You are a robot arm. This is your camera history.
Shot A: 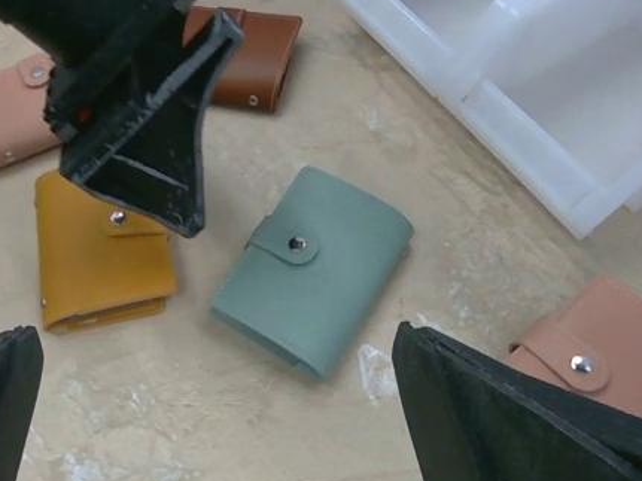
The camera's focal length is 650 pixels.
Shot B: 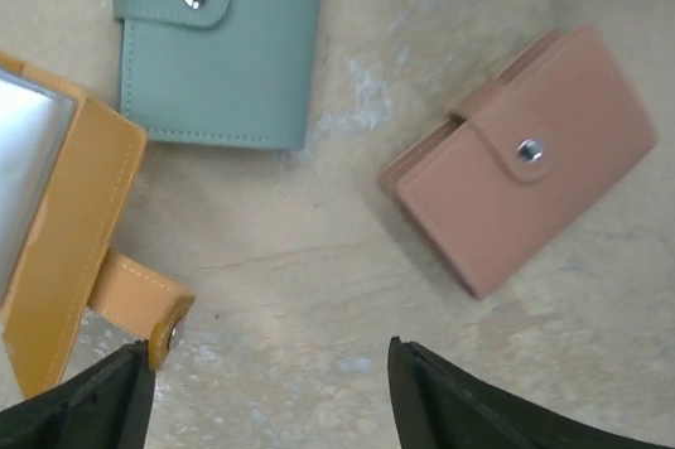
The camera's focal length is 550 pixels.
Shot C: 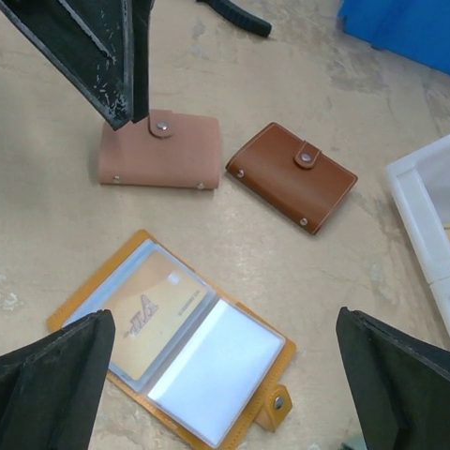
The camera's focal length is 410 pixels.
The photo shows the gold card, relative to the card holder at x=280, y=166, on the left.
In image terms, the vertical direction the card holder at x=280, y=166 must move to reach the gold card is down.
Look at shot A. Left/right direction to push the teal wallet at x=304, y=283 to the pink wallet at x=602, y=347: right.
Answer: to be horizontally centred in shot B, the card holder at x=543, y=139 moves left.
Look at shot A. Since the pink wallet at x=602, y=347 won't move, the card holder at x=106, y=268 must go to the right in the image to meet it.
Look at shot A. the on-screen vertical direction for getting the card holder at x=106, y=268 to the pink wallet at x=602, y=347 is down
